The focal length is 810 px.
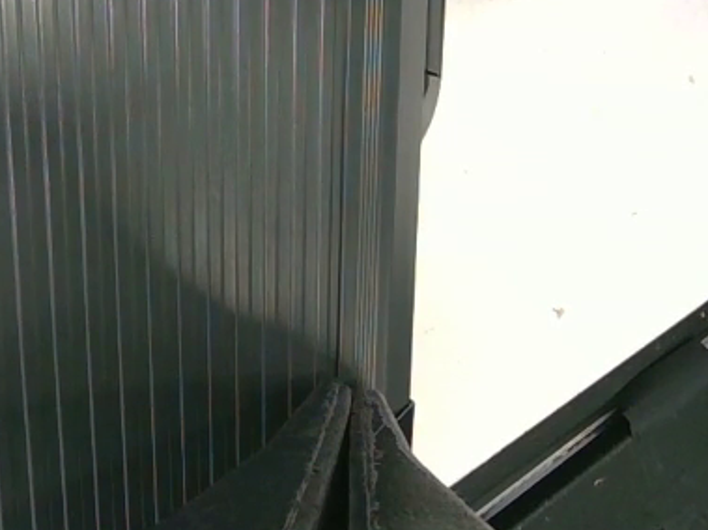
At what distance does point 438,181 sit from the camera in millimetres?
271

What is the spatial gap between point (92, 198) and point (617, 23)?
8.99 inches

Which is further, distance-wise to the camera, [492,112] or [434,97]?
[492,112]

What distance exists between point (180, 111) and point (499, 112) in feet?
0.540

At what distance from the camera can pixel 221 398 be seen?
0.146 metres

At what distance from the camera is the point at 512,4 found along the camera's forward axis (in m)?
0.273

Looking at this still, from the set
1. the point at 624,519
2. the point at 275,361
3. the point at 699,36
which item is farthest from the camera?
the point at 624,519

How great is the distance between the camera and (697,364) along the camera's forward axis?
0.357 m

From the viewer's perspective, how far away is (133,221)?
0.442ft

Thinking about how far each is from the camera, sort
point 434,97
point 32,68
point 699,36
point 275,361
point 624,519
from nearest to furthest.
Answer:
point 32,68 < point 275,361 < point 434,97 < point 699,36 < point 624,519

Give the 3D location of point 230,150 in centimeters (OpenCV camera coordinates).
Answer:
(-2.1, -2.0, 14.1)

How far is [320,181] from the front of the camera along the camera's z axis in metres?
0.150

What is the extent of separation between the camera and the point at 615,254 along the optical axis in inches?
12.40

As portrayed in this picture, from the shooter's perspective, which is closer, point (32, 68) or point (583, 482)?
point (32, 68)

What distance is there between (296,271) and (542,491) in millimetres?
213

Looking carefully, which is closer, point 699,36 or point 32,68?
point 32,68

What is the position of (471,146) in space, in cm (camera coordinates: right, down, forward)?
(4.0, -4.0, 27.5)

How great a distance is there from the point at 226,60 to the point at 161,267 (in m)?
0.037

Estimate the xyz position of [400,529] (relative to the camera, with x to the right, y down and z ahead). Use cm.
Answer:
(0.5, 2.7, 8.0)

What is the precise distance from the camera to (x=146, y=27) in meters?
0.131

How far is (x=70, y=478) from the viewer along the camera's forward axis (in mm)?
135

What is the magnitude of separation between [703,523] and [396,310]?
0.282m
